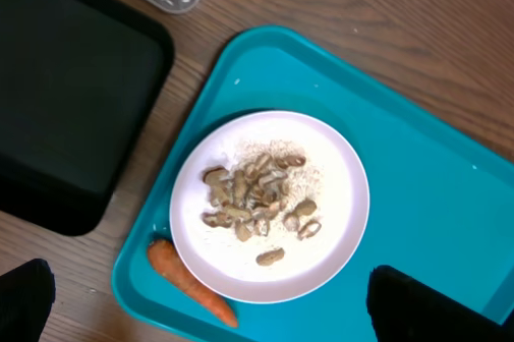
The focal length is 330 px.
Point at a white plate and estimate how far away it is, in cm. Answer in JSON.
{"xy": [214, 261], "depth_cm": 32.1}
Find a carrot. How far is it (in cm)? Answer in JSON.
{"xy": [164, 258], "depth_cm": 29.4}
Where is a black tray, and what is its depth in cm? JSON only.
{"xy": [29, 63], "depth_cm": 27.5}
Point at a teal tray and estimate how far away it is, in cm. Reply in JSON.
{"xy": [451, 231], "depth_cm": 34.8}
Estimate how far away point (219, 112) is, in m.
0.299
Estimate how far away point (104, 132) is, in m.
0.292
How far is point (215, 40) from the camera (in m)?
0.289
